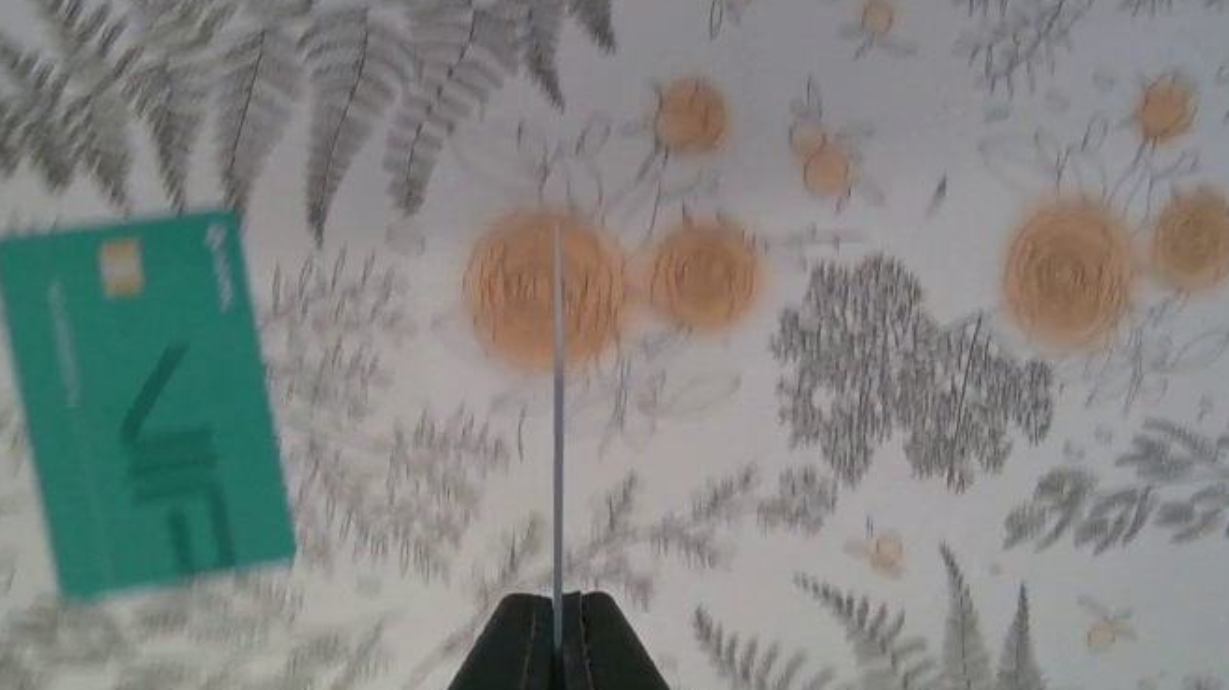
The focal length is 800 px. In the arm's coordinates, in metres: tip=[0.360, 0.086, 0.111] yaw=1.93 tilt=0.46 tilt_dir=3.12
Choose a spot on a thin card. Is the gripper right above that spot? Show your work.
Thin card: at (556, 420)
Going straight down, the gripper lands at: (499, 484)
Offset right in the image ≈ 0.013 m
Offset up in the image ≈ 0.015 m
Image right, in the arm's axes = (cos(yaw), sin(yaw)) = (cos(1.93), sin(1.93)) = (-0.352, 0.936)
Image up, in the arm's axes = (-sin(yaw), cos(yaw)) = (-0.936, -0.352)
Move = offset right × image right + offset up × image up = 0.013 × (-0.352, 0.936) + 0.015 × (-0.936, -0.352) = (-0.019, 0.007) m
New position = tip + move = (0.360, 0.086) + (-0.019, 0.007) = (0.341, 0.093) m
Distance to move = √((-0.019)² + 0.007²) = 0.02025 m
Lined up (within 0.02 m)? 0.02025 ≥ 0.02, so no
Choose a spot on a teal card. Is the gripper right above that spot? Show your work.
Teal card: at (140, 401)
Going straight down, the gripper lands at: (499, 484)
Offset right in the image ≈ -0.082 m
Offset up in the image ≈ 0.022 m
Image right, in the arm's axes = (cos(yaw), sin(yaw)) = (cos(1.93), sin(1.93)) = (-0.352, 0.936)
Image up, in the arm's axes = (-sin(yaw), cos(yaw)) = (-0.936, -0.352)
Move = offset right × image right + offset up × image up = -0.082 × (-0.352, 0.936) + 0.022 × (-0.936, -0.352) = (0.008, -0.084) m
New position = tip + move = (0.360, 0.086) + (0.008, -0.084) = (0.368, 0.002) m
Distance to move = √(0.008² + (-0.084)²) = 0.084 m
Lined up (within 0.02 m)? 0.084 ≥ 0.02, so no
